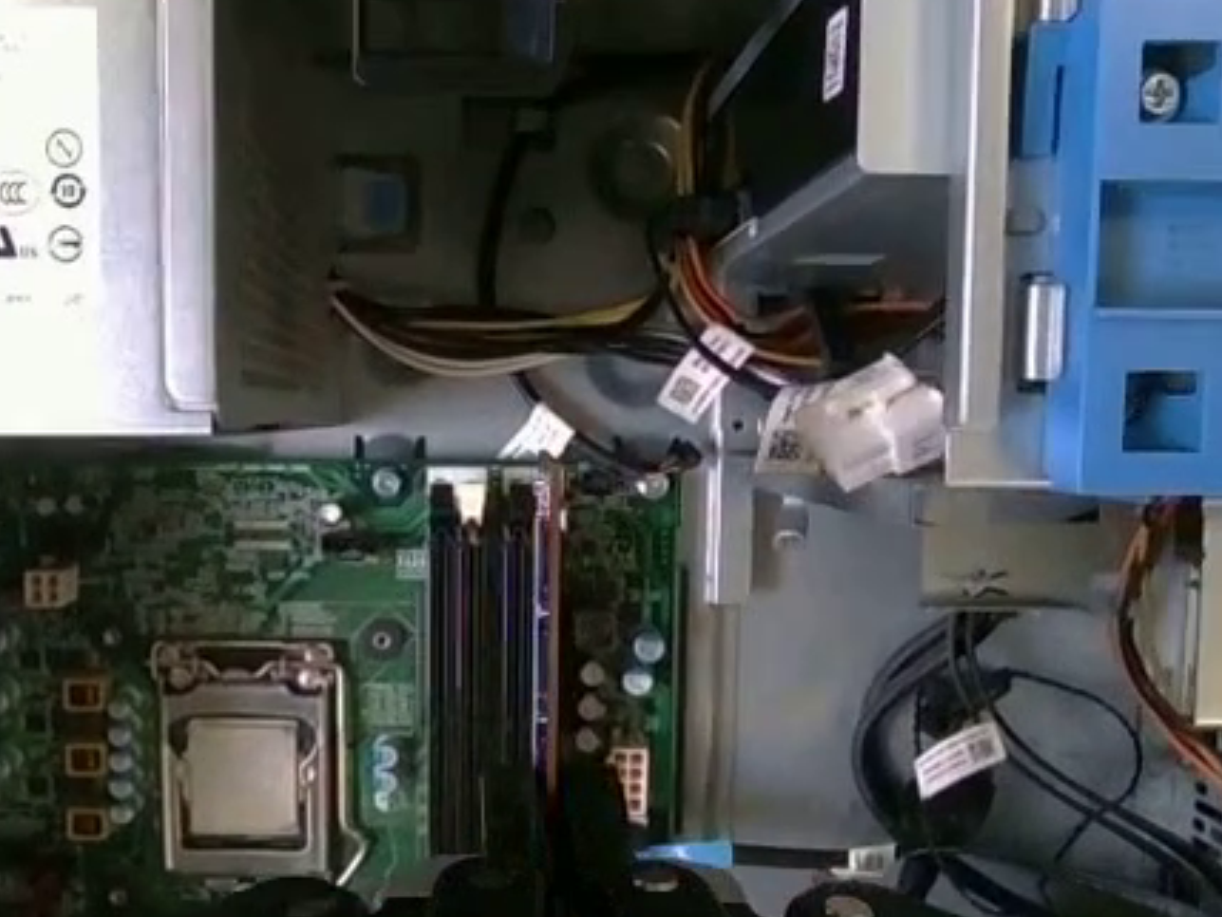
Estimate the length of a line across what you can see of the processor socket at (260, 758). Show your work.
Actual size ≈ 4.9 cm
Edge pixels: (163, 758), (340, 758)
Size in the image = 340 − 163 = 177 px
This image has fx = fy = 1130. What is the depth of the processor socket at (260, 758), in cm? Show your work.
Distance = focal length × actual size ÷ size in the image = 1130 × 4.9 ÷ 177 = 31.3 cm
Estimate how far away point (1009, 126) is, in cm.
15.8
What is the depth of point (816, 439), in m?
0.196
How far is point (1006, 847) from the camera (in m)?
0.324
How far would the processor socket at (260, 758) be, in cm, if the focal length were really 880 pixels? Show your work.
Distance = focal length × actual size ÷ size in the image = 880 × 4.9 ÷ 177 = 24.4 cm
